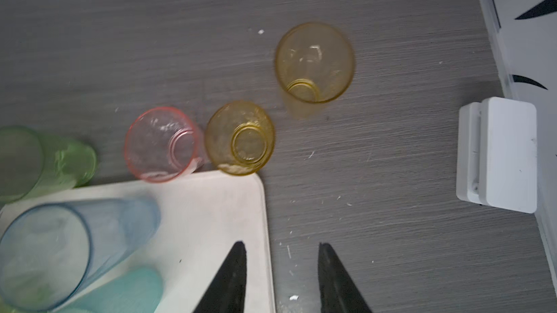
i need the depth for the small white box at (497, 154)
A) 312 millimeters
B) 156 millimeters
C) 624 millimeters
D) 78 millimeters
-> A
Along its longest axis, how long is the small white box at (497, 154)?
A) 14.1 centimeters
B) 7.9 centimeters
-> A
